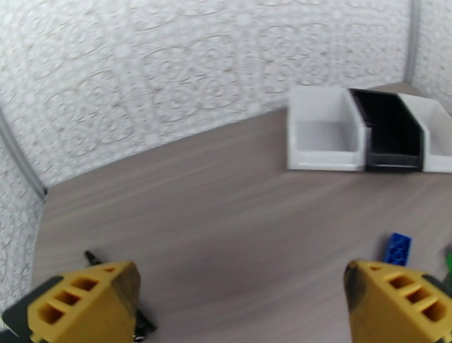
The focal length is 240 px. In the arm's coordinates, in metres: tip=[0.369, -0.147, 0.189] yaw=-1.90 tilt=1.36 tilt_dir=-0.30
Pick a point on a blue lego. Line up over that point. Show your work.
Blue lego: pixel (398, 249)
Going straight down, the gripper lands at: (255, 334)
Gap right in the picture ≈ 0.185 m
Gap up in the picture ≈ 0.067 m
Picture right, in the arm's axes = (cos(yaw), sin(yaw)) = (cos(-1.90), sin(-1.90)) = (-0.323, -0.946)
Picture up, in the arm's axes = (-sin(yaw), cos(yaw)) = (0.946, -0.323)
Move = gap right × picture right + gap up × picture up = 0.185 × (-0.323, -0.946) + 0.067 × (0.946, -0.323) = (0.004, -0.197) m
Goal = tip + move = (0.369, -0.147) + (0.004, -0.197) = (0.373, -0.344) m
Length of the move = √(0.004² + (-0.197)²) = 0.197 m
Lined up already (within 0.02 m)? 0.197 ≥ 0.02, so no
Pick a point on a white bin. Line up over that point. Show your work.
White bin: pixel (325, 124)
Going straight down, the gripper lands at: (255, 334)
Gap right in the picture ≈ 0.165 m
Gap up in the picture ≈ 0.361 m
Picture right, in the arm's axes = (cos(yaw), sin(yaw)) = (cos(-1.90), sin(-1.90)) = (-0.323, -0.946)
Picture up, in the arm's axes = (-sin(yaw), cos(yaw)) = (0.946, -0.323)
Move = gap right × picture right + gap up × picture up = 0.165 × (-0.323, -0.946) + 0.361 × (0.946, -0.323) = (0.288, -0.273) m
Goal = tip + move = (0.369, -0.147) + (0.288, -0.273) = (0.657, -0.420) m
Length of the move = √(0.288² + (-0.273)²) = 0.397 m
Lined up already (within 0.02 m)? 0.397 ≥ 0.02, so no
